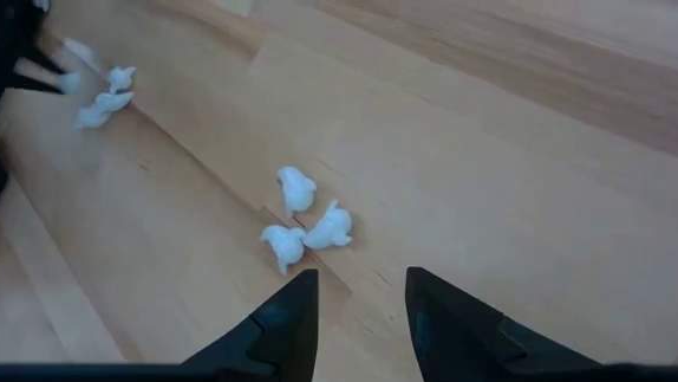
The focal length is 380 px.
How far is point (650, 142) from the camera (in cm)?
13.4
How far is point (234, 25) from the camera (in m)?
0.252
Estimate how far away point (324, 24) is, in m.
0.214
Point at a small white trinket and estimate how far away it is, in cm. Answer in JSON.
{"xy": [285, 238], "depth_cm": 19.3}
